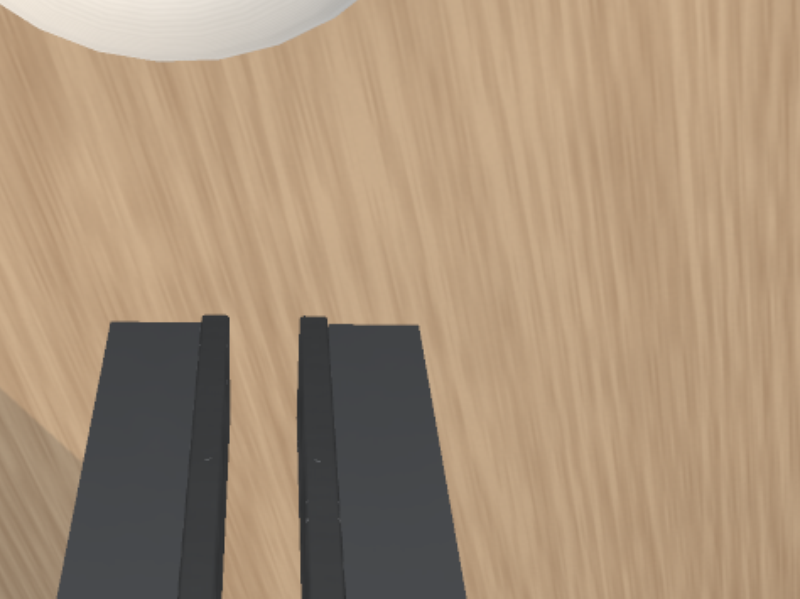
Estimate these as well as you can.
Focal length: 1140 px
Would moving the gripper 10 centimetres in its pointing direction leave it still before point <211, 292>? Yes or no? No.
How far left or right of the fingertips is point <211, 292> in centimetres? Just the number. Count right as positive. -0.7
